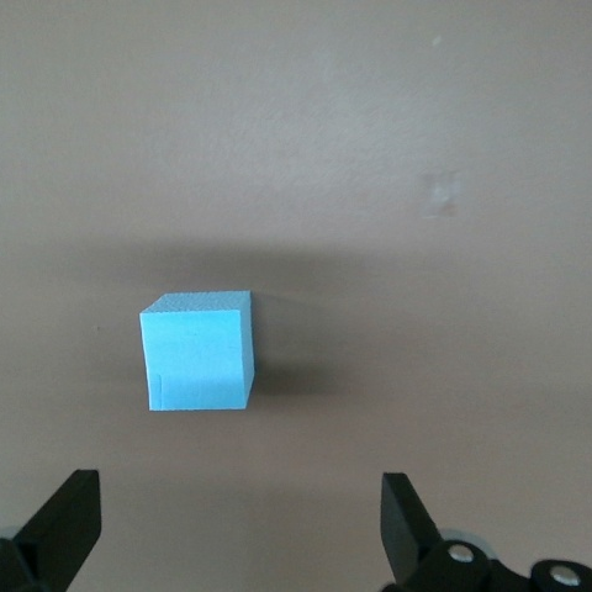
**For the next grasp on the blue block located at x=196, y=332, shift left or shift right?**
left

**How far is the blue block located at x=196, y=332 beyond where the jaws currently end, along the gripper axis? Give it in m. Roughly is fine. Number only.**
0.12

